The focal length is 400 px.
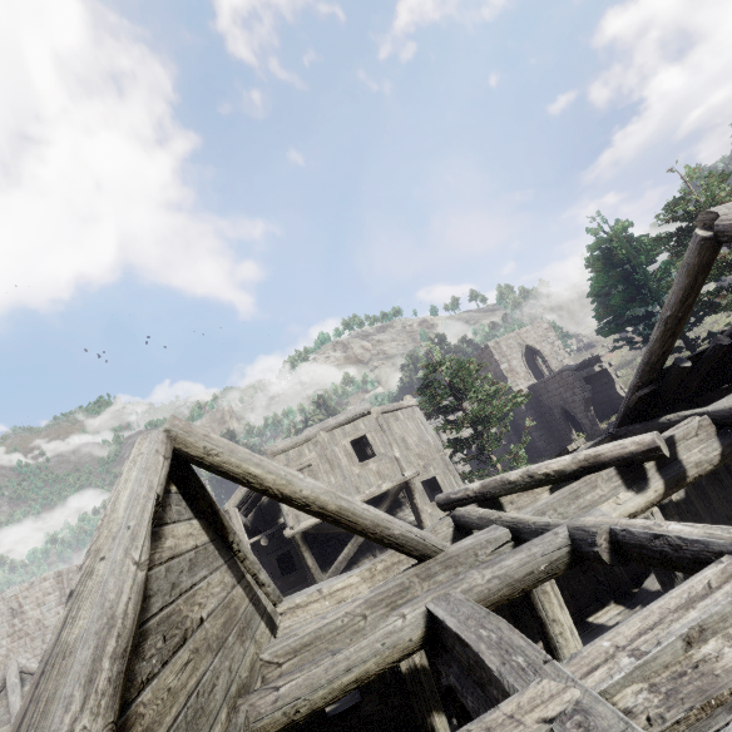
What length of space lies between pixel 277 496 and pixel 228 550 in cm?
167

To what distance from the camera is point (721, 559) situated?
122 inches

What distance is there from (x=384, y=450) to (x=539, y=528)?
9.93 meters

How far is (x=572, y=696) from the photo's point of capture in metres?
2.50

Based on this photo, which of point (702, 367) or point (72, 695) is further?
point (702, 367)

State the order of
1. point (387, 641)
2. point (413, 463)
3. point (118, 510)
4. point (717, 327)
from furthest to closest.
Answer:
point (717, 327), point (413, 463), point (387, 641), point (118, 510)

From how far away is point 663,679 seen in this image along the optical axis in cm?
243

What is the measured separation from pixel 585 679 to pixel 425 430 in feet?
51.3

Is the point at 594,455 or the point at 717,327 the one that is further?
the point at 717,327

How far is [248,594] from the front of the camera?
20.5 ft

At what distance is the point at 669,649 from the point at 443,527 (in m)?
6.41

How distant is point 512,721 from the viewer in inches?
98.7

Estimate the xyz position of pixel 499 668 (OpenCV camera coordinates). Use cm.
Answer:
(100, 229, 307)

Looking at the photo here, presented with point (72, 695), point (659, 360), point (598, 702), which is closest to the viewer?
point (72, 695)

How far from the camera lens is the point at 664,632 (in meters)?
2.66

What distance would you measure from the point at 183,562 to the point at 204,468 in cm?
108

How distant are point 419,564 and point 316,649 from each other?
190 centimetres

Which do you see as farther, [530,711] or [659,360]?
[659,360]

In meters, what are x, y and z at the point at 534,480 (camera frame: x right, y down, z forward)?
(3.33, 2.29, 8.09)

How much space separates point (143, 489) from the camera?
11.6 feet

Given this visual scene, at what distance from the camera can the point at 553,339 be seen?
34.1 metres

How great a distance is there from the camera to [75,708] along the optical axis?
6.02 feet

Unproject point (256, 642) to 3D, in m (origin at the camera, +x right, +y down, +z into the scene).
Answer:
(-1.56, 3.92, 5.64)
